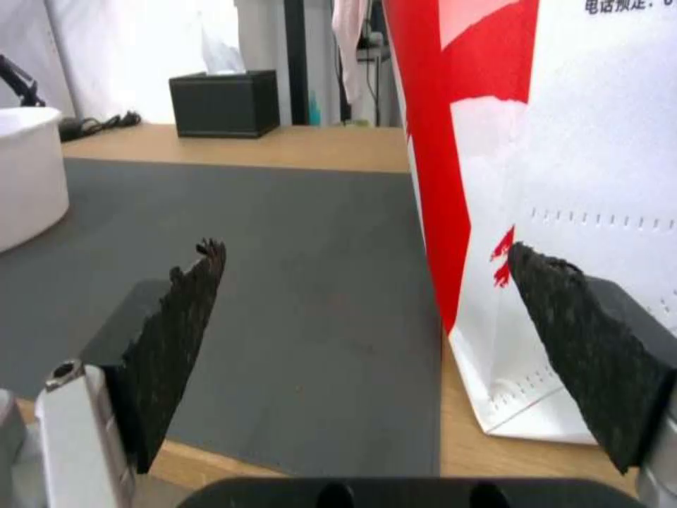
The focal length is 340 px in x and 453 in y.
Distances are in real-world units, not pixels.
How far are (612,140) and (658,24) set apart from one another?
0.034m

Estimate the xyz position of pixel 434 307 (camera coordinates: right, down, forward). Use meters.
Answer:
(0.079, 0.032, 0.288)

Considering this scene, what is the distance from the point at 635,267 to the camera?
6.46 inches

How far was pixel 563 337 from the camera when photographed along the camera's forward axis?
100mm

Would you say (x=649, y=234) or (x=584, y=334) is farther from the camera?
(x=649, y=234)

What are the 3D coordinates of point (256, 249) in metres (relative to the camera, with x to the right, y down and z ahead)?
(-0.090, -0.005, 0.370)

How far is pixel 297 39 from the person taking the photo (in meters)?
0.899

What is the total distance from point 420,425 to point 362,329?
0.256ft

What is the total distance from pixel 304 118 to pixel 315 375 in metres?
0.824

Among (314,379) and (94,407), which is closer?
(94,407)

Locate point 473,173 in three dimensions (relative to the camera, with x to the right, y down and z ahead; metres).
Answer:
(0.071, -0.033, 0.180)

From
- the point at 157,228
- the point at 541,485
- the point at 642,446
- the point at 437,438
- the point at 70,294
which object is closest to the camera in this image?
the point at 541,485

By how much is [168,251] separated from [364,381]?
0.257m

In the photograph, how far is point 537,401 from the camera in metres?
0.204

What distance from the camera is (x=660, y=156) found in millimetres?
146

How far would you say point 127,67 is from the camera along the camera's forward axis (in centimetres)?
89.9

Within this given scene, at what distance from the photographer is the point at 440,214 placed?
0.685 feet

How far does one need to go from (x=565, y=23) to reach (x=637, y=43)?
0.027 meters

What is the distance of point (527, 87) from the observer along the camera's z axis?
15.1 cm

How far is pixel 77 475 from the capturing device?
0.188 feet

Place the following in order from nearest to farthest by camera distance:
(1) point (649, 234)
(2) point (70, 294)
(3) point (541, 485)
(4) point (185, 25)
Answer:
(3) point (541, 485) → (1) point (649, 234) → (2) point (70, 294) → (4) point (185, 25)

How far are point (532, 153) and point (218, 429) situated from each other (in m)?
0.208

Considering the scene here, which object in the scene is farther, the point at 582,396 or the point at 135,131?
the point at 135,131
